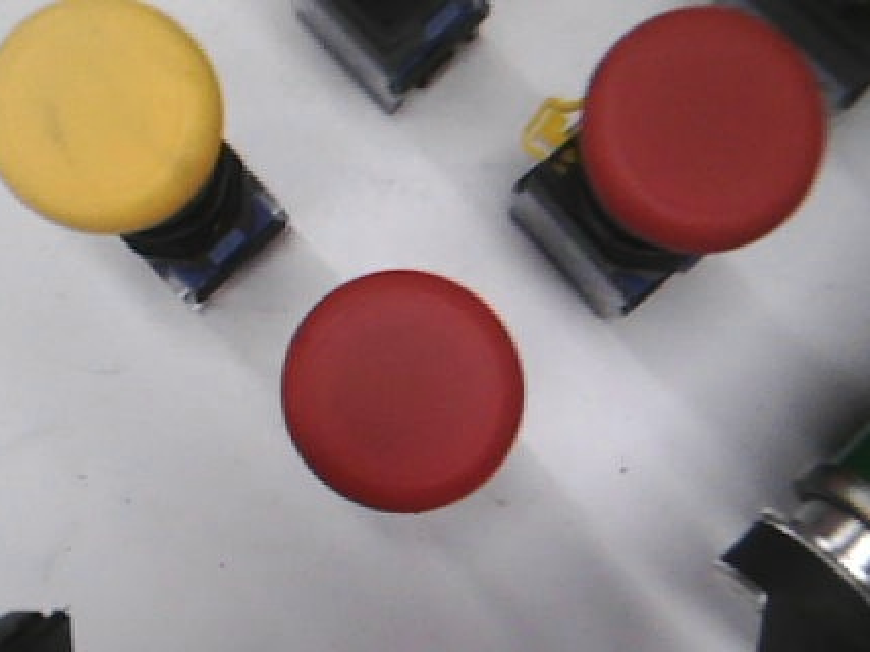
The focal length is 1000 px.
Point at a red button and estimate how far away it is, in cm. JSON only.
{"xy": [402, 390], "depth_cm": 15.7}
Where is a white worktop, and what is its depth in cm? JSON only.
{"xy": [170, 591], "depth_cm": 23.0}
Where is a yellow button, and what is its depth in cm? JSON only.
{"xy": [102, 113], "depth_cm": 15.9}
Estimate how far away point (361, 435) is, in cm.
15.7
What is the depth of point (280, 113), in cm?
23.5
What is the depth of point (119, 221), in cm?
15.9
